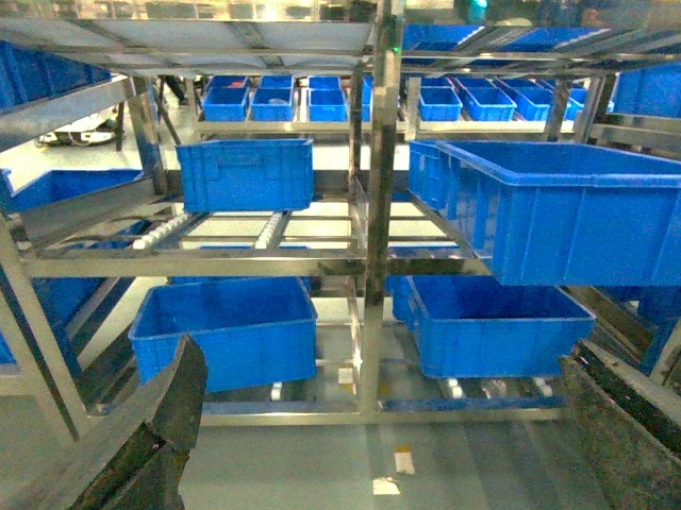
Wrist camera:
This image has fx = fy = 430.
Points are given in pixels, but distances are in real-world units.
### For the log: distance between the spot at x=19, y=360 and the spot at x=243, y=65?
81 cm

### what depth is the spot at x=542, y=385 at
109 cm

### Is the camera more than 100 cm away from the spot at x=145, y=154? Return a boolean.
True

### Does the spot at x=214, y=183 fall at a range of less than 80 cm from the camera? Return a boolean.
False

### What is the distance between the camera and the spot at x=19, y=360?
86 cm

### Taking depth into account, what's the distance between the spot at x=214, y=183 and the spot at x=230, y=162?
7 cm

